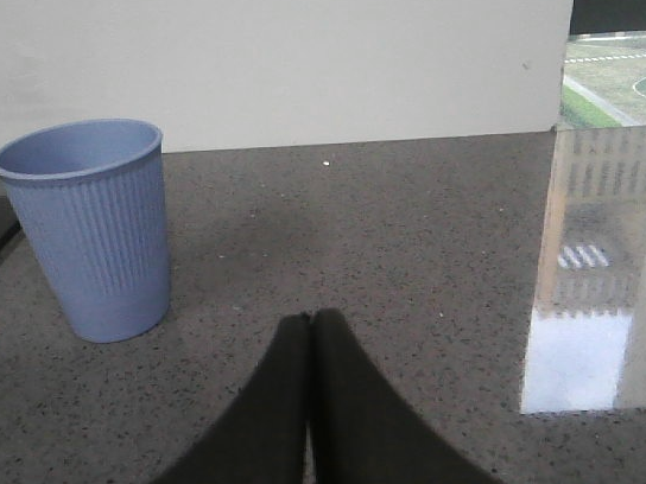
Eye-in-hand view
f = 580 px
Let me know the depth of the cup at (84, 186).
About 26.6 cm.
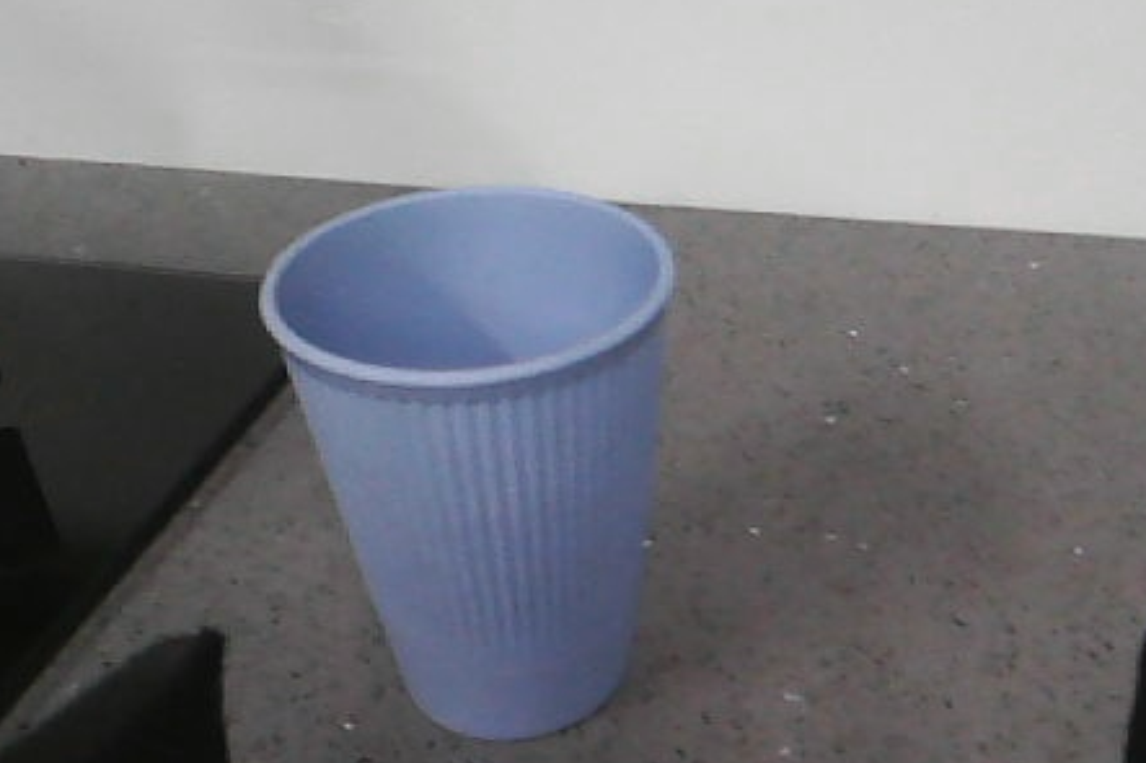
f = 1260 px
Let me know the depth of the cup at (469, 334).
About 29.5 cm.
